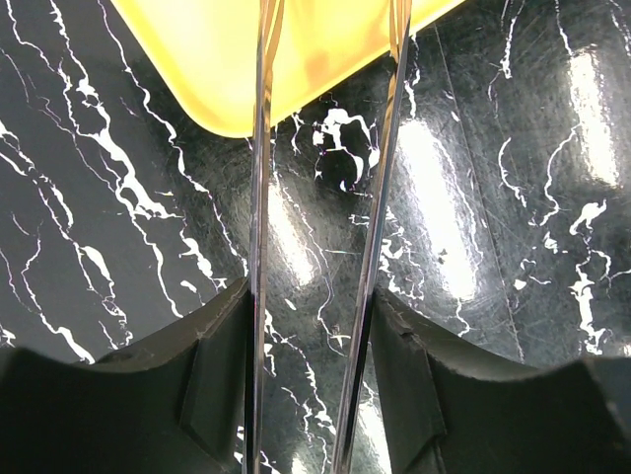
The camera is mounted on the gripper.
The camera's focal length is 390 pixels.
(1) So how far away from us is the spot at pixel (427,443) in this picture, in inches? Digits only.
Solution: 2.9
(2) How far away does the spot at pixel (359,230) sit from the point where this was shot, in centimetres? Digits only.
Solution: 23.1
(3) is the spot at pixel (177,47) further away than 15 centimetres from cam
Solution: yes
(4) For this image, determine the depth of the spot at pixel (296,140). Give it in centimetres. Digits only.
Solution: 21.7
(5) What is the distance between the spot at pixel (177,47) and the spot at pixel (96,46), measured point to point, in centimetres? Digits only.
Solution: 4.9
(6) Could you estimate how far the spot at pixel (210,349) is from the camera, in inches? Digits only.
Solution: 3.3
